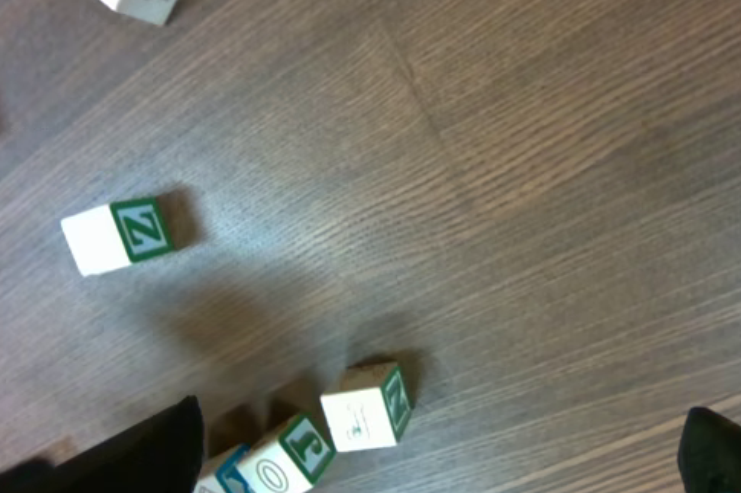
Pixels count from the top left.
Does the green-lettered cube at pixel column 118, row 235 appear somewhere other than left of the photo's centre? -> no
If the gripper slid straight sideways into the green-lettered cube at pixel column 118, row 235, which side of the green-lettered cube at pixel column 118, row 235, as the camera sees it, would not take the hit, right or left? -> left
